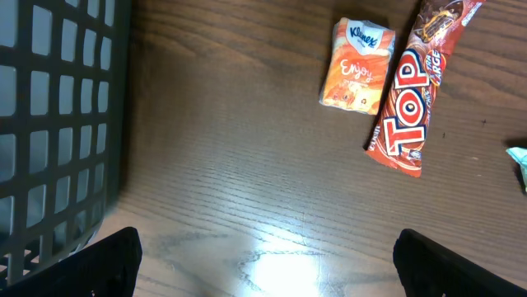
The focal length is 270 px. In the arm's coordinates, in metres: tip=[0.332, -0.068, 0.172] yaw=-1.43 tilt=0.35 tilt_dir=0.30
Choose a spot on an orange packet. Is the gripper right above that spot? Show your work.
Orange packet: at (363, 40)
Where the gripper would land: (275, 161)
Gap right in the picture: about 0.074 m
Gap up in the picture: about 0.112 m
Picture right, in the arm's axes = (cos(yaw), sin(yaw)) = (cos(-1.43), sin(-1.43)) = (0.140, -0.990)
Picture up, in the arm's axes = (-sin(yaw), cos(yaw)) = (0.990, 0.140)
Move = gap right * picture right + gap up * picture up = 0.074 * (0.140, -0.990) + 0.112 * (0.990, 0.140) = (0.121, -0.058) m
New position = tip + move = (0.332, -0.068) + (0.121, -0.058) = (0.453, -0.126) m
Length of the move = sqrt(0.121^2 + (-0.058)^2) = 0.134 m
Lined up (within 0.02 m)? 0.134 >= 0.02, so no
